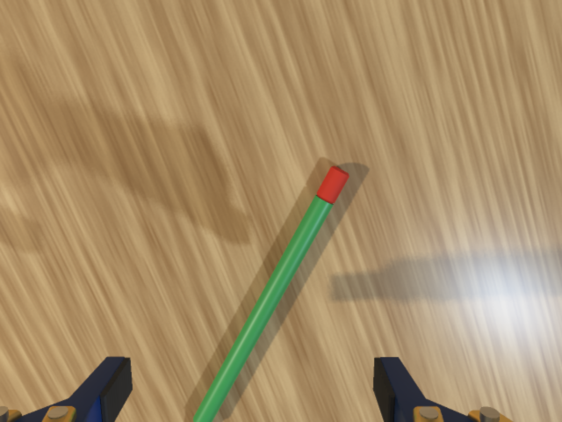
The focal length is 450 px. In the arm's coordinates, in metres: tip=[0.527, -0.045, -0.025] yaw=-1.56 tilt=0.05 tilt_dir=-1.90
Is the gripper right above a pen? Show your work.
Pen: pixel (272, 293)
Spot straight below the gripper: (254, 297)
Error right in the picture ≈ 0.008 m
Error up in the picture ≈ 0.006 m
Picture right, in the arm's axes = (cos(yaw), sin(yaw)) = (cos(-1.56), sin(-1.56)) = (0.011, -1.000)
Picture up, in the arm's axes = (-sin(yaw), cos(yaw)) = (1.000, 0.011)
Move = error right × picture right + error up × picture up = 0.008 × (0.011, -1.000) + 0.006 × (1.000, 0.011) = (0.006, -0.008) m
New position = tip + move = (0.527, -0.045) + (0.006, -0.008) = (0.533, -0.053) m
Distance to move = √(0.006² + (-0.008)²) = 0.010 m
Lined up (within 0.02 m)? 0.010 < 0.02, so yes
